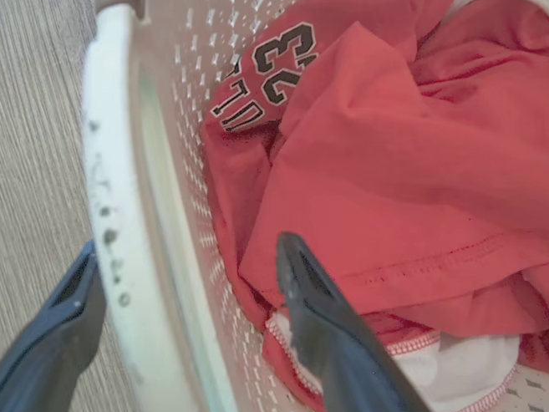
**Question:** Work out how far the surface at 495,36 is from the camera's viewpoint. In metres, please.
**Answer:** 0.212 metres.

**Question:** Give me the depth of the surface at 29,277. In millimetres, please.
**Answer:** 220 millimetres.

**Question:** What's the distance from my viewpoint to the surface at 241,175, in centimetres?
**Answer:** 20.6 centimetres.

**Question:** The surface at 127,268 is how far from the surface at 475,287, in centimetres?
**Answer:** 15.9 centimetres.

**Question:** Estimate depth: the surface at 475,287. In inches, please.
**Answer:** 7.1 inches.

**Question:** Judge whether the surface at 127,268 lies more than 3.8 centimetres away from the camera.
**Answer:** Yes.

